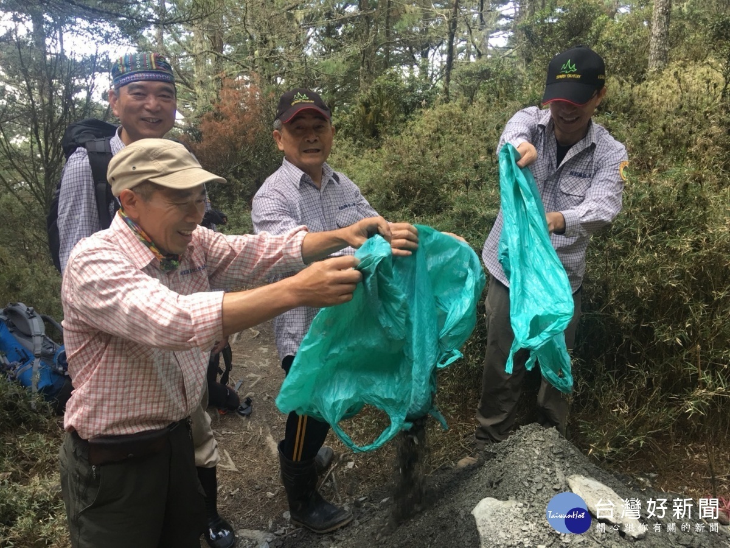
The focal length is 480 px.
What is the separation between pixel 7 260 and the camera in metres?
5.70

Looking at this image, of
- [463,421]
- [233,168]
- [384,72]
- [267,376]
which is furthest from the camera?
[384,72]

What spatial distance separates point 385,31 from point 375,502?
565 inches

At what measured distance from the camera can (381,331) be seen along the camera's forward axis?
5.89 ft

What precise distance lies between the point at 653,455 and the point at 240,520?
2.33 metres

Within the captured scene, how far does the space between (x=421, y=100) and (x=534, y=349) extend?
8805 mm

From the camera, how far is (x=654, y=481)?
260cm

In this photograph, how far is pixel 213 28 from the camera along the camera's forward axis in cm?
677

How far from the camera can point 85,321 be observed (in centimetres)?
135

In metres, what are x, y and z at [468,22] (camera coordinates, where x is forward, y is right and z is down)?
(12.10, 2.57, -6.28)

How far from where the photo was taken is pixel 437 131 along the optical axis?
7109 mm

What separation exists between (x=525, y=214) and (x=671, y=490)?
174 centimetres

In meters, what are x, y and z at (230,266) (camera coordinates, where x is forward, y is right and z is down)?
(1.78, -0.49, -0.03)

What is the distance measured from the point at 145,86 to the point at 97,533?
184 centimetres

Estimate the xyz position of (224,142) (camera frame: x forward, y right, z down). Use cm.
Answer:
(868, -252, -236)

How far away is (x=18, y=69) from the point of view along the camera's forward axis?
6.39 meters

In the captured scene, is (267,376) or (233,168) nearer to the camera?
(267,376)

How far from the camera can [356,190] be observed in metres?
2.53

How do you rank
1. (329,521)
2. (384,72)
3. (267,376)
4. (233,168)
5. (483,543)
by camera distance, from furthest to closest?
(384,72) > (233,168) > (267,376) > (329,521) > (483,543)

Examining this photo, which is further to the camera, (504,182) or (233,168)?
(233,168)

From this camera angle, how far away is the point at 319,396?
1.82 m

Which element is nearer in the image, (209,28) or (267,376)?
(267,376)

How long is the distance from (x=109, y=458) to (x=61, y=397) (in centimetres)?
124
